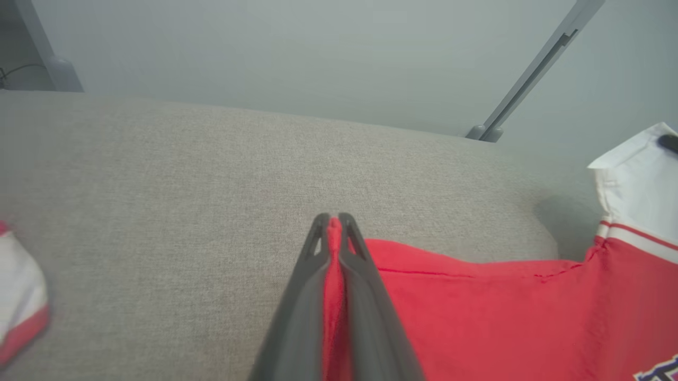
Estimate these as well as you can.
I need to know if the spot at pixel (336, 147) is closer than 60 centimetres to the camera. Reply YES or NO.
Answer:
YES
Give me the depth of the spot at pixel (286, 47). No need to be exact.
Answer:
approx. 50 centimetres
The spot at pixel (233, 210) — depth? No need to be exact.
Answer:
approx. 18 centimetres
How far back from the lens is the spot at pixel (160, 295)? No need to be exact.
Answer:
approx. 14 centimetres
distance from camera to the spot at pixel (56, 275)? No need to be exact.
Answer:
approx. 13 centimetres
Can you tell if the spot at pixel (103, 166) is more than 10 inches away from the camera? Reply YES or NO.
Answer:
NO
